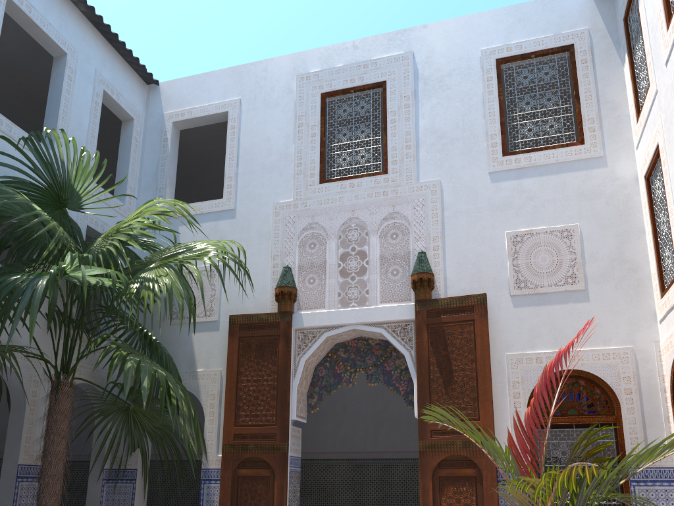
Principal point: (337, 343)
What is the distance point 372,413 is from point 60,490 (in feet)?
13.9

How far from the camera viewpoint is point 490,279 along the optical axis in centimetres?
466

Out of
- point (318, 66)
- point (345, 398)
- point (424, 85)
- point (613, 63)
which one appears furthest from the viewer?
point (345, 398)

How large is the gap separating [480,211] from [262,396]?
2404mm

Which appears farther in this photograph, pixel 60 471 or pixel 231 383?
pixel 231 383

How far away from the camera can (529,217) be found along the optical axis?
4.69 meters

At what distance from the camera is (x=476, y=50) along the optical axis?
204 inches

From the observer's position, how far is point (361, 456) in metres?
7.43

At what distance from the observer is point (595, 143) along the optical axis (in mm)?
4666

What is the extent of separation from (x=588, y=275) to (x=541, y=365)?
2.61ft

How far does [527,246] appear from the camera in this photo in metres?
4.63

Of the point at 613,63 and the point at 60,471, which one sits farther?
the point at 613,63

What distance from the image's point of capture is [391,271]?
16.1 feet

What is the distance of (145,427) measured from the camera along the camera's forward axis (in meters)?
5.11

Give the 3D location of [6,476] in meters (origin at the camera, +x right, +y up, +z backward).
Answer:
(-2.48, -0.99, -4.32)

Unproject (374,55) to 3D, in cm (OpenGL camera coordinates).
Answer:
(36, 275, -550)

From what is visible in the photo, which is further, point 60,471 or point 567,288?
point 567,288

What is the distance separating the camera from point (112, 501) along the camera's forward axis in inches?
204

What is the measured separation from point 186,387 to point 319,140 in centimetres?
261

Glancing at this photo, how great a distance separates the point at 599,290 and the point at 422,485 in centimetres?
200

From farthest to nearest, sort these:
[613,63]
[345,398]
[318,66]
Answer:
[345,398] → [318,66] → [613,63]

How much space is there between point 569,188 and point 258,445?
3286 millimetres

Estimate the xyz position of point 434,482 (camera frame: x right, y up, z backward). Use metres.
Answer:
(0.74, -1.04, -4.34)
